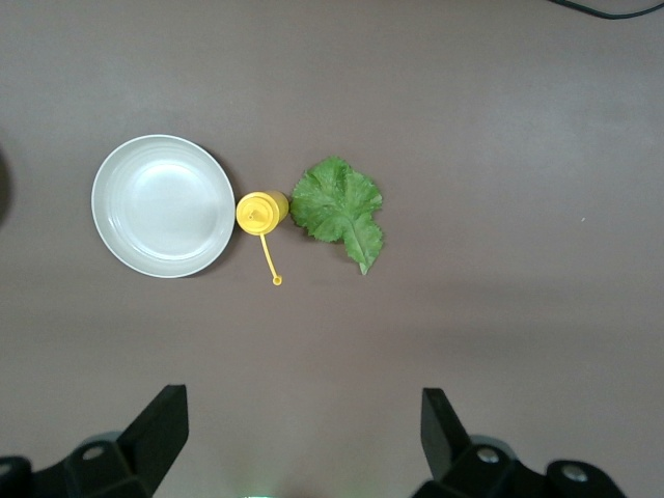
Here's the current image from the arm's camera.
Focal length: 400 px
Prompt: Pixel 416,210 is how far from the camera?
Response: Approximately 58.5 cm.

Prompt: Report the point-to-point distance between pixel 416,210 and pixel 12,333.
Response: They're about 64.3 cm apart.

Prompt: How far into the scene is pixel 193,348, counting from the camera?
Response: Roughly 61.9 cm.

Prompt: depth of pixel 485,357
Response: Its depth is about 62.8 cm.

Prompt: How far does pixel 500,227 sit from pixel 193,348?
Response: roughly 49.9 cm

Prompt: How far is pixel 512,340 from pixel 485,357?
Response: Roughly 4.9 cm in a straight line.

